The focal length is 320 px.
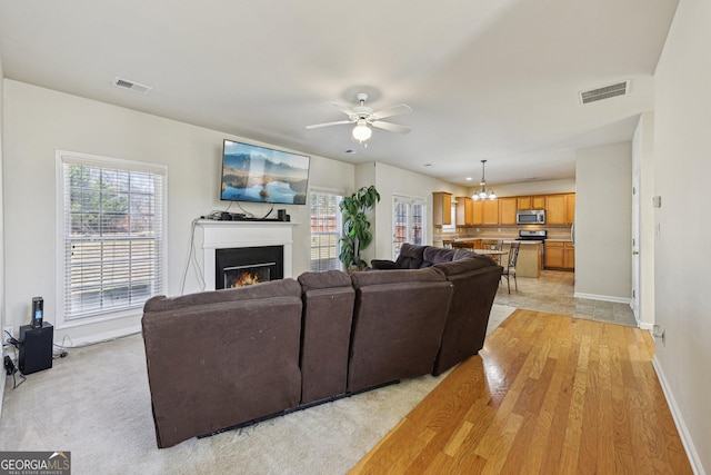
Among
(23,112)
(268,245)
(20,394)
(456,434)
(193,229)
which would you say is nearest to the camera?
(456,434)

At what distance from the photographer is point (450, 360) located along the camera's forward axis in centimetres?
272

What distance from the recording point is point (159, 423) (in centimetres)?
169

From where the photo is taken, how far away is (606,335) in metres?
3.59

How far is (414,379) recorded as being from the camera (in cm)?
256

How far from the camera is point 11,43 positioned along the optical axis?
2.33 m

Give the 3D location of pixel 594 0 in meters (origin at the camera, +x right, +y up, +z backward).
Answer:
(1.44, 1.42, -1.90)

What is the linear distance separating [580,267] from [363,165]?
14.3 feet

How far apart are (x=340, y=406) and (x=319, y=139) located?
3.80m

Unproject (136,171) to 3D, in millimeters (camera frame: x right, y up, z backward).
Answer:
(-2535, 757, -3654)

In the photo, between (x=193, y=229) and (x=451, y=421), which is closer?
(x=451, y=421)

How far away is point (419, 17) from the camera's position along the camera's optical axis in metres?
2.04

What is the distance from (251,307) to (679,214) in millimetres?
2653

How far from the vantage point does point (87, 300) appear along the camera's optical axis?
11.0 ft

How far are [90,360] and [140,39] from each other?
110 inches

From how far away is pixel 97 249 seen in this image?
340 centimetres

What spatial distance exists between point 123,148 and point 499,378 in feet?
14.6

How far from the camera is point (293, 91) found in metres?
3.14

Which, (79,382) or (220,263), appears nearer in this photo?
(79,382)

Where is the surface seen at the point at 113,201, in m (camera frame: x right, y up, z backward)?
(-2.68, 0.39, -3.51)

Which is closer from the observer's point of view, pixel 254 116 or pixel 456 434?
pixel 456 434

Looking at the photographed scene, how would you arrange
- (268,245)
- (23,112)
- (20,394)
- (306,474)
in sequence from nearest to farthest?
(306,474), (20,394), (23,112), (268,245)

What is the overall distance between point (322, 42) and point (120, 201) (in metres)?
2.90
